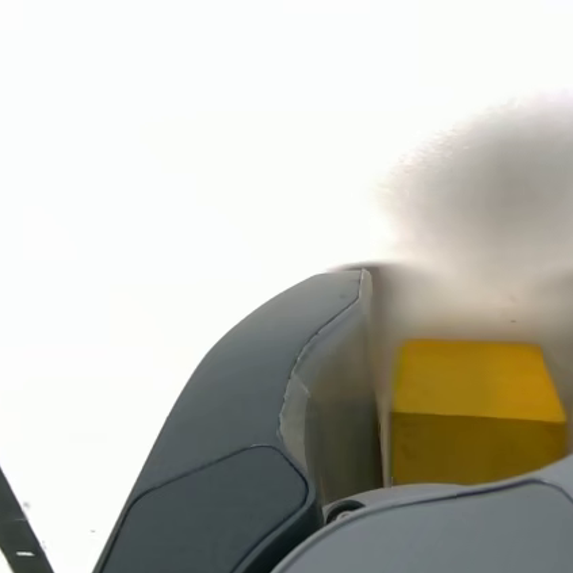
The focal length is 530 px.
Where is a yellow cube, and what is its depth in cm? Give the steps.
Location: (476, 416)
Edges: (392, 412), (562, 412)
Span in the image = 562 − 392 = 170 px
True span ≈ 3.9 cm
Depth = focal length × true span / span in the image = 530 × 3.9 / 170 = 12.2 cm
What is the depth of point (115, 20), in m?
0.133
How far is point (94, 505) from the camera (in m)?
0.203
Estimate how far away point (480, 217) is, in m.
0.141
